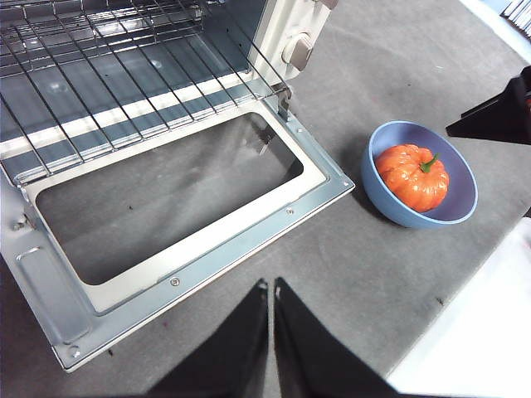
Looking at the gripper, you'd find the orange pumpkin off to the right in this shot.
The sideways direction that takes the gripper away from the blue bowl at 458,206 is left.
